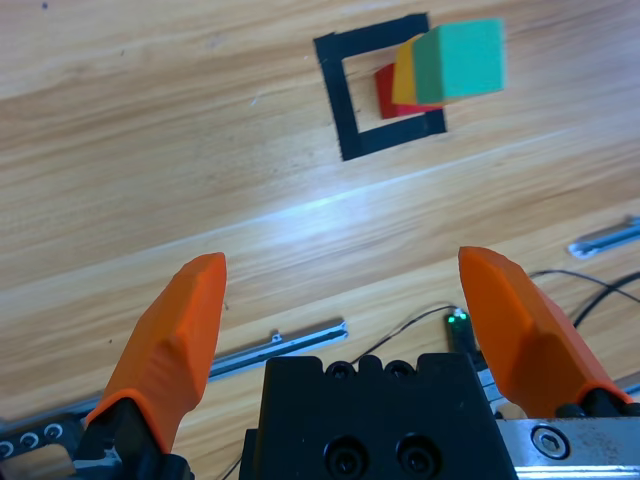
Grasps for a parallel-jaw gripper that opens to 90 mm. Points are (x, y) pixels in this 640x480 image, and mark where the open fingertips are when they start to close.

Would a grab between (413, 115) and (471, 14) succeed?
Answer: Yes

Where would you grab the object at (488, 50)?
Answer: [[435, 16], [468, 117]]

